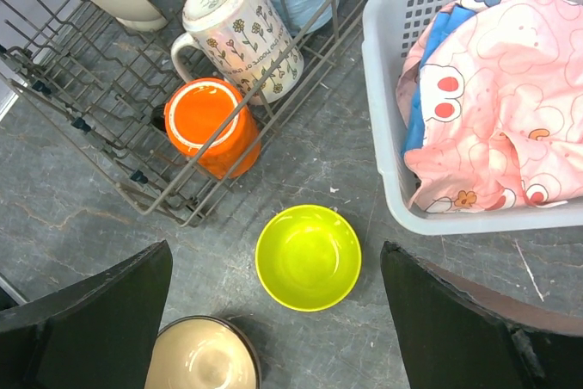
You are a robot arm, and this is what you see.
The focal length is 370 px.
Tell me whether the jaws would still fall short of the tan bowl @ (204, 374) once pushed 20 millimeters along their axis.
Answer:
yes
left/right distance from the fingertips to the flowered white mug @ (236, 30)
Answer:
39 millimeters to the left
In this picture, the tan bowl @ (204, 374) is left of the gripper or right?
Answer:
left
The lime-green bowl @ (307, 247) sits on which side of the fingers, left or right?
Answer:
right
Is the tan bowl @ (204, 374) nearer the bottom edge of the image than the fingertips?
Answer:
yes
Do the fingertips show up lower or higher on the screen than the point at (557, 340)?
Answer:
higher
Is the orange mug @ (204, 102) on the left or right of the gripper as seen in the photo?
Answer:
left
